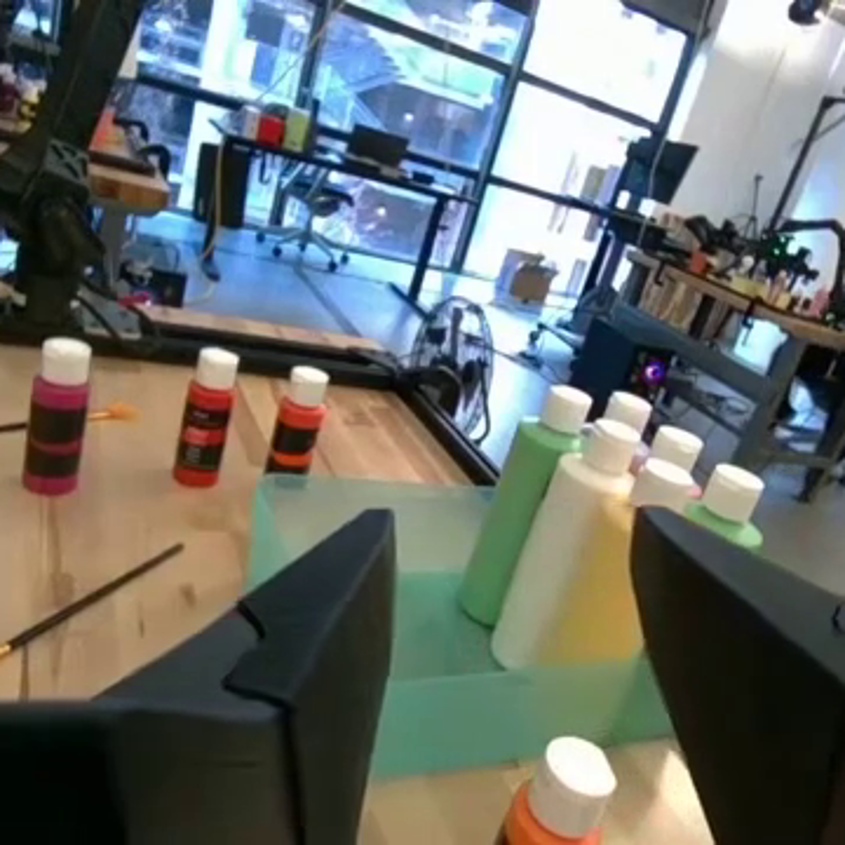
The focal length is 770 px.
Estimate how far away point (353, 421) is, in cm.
75.9
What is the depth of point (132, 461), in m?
0.563
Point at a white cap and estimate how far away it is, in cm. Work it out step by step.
Position in the image: (573, 782)
Edges: (535, 771), (606, 804)
Apparent size = √((606 − 535)² + (804 − 771)²) = 78 px
Actual size ≈ 2.6 cm
Depth = focal length × actual size / apparent size = 770 × 2.6 / 78 = 25.7 cm
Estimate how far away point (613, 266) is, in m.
4.619
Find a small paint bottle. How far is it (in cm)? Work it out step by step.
Position in the image: (210, 395)
Edges: (193, 484), (220, 348)
Apparent size = √((220 − 193)² + (484 − 348)²) = 139 px
Actual size ≈ 10.2 cm
Depth = focal length × actual size / apparent size = 770 × 10.2 / 139 = 56.5 cm
